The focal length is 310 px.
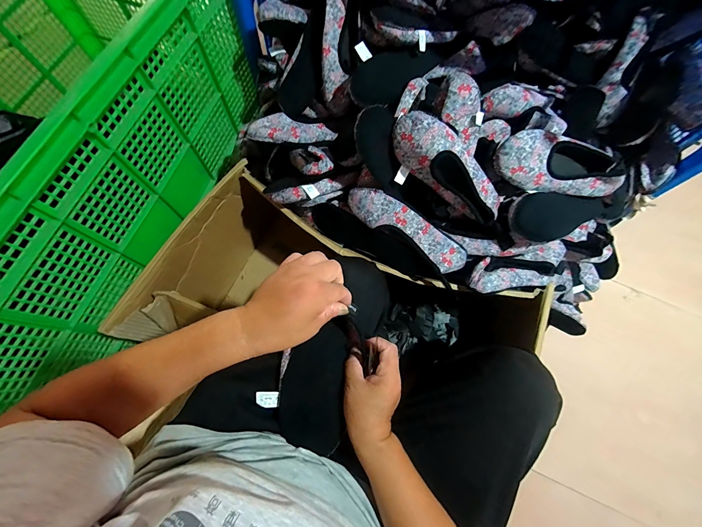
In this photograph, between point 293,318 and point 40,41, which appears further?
point 40,41

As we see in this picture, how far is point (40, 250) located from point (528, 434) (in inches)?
29.11

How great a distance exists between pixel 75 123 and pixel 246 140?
335mm

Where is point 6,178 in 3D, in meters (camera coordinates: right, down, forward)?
(-0.438, -0.108, 0.396)

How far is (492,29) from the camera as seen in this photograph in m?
0.693

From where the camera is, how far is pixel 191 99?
68.2 centimetres

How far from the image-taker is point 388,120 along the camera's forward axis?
0.548 m

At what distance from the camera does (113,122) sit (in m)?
0.525

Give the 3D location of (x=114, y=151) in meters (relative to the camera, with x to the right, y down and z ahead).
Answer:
(-0.410, -0.193, 0.540)

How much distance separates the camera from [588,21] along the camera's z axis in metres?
0.692

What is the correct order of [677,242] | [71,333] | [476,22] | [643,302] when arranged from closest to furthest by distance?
[71,333], [476,22], [643,302], [677,242]

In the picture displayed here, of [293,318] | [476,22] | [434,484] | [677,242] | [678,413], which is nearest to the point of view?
[293,318]

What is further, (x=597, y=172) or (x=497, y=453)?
(x=597, y=172)

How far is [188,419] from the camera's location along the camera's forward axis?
16.66 inches

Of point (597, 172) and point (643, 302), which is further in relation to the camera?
point (643, 302)

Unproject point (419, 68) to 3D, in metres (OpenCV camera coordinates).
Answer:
(0.141, -0.399, 0.638)

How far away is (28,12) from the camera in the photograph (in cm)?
85.3

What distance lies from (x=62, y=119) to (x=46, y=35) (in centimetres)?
81.8

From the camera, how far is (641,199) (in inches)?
29.41

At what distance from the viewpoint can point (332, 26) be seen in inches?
23.58

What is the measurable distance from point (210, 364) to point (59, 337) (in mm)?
452

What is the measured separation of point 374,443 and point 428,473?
0.335ft

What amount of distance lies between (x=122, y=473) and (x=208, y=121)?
734mm
